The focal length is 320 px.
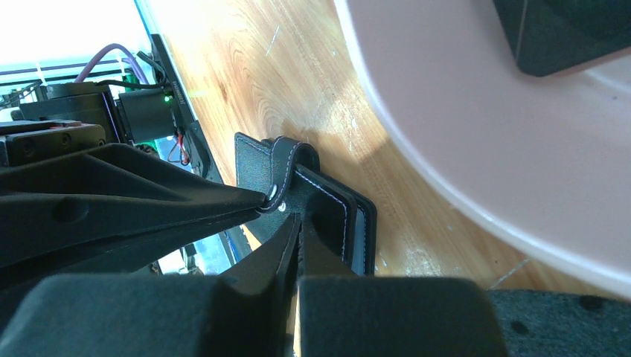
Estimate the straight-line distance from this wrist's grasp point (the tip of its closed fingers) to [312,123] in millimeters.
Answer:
46

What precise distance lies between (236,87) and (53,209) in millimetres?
152

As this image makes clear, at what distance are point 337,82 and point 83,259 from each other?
0.367ft

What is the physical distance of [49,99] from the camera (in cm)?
31.9

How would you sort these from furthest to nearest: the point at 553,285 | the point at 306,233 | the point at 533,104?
1. the point at 306,233
2. the point at 553,285
3. the point at 533,104

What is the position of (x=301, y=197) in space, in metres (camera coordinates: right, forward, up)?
(-0.005, 0.147, -0.010)

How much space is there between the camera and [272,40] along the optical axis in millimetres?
164

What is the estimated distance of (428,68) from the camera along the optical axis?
0.05 meters

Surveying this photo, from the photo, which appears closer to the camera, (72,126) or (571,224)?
(571,224)

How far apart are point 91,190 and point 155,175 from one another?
2.8cm

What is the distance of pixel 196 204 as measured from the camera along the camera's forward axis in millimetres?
134

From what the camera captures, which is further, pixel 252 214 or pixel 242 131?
pixel 242 131

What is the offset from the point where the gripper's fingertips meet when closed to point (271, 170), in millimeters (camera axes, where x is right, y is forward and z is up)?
(-15, 15, 23)

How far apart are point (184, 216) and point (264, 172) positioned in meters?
0.06

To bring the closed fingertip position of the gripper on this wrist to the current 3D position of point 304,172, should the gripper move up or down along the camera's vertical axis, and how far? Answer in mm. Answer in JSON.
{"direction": "up", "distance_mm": 22}

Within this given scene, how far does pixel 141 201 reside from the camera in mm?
119

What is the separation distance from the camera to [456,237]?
0.10 metres

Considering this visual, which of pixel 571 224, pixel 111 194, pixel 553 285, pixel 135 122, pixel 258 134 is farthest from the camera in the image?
pixel 135 122

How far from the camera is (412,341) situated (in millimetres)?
29

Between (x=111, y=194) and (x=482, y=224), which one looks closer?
(x=482, y=224)

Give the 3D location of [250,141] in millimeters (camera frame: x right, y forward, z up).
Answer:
(-37, 192, 21)

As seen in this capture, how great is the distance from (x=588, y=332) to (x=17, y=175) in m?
0.17

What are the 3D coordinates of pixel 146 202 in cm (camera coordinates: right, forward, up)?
(-6.3, 12.0, -1.0)

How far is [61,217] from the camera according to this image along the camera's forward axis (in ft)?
0.33

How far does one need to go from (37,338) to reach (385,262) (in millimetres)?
123

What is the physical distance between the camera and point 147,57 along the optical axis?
1.430 feet

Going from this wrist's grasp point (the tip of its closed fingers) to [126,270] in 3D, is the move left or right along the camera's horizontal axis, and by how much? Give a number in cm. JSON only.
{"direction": "left", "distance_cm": 6.4}
